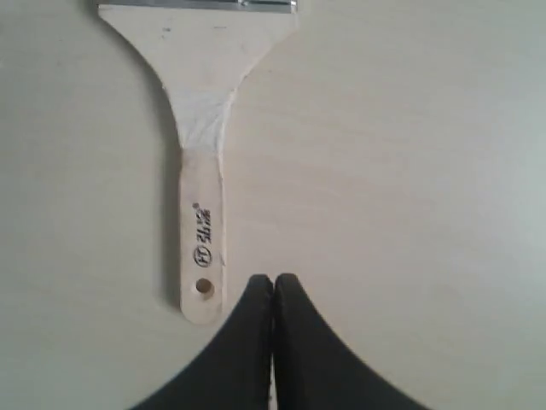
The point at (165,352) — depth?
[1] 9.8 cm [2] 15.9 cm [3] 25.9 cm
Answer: 3
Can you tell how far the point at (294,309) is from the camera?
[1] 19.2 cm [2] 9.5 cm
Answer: 2
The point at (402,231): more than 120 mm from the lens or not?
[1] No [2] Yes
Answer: 2
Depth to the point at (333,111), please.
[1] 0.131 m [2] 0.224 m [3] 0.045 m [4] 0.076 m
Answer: 2
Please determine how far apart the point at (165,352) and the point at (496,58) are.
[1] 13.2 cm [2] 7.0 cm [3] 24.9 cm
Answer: 3
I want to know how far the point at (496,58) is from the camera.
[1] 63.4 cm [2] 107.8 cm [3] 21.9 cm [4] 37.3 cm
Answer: 3
